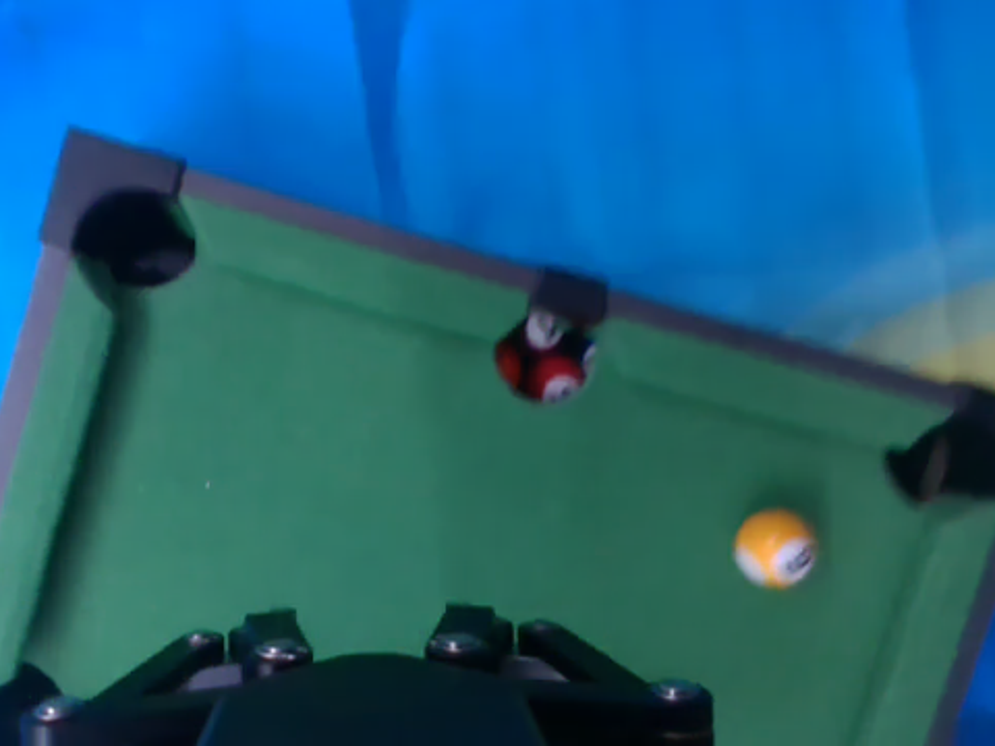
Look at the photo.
In reality, the tiny shiny orange pool ball is 2.6 centimeters wide.
The z-distance from the camera to the tiny shiny orange pool ball is 30.8 centimeters.
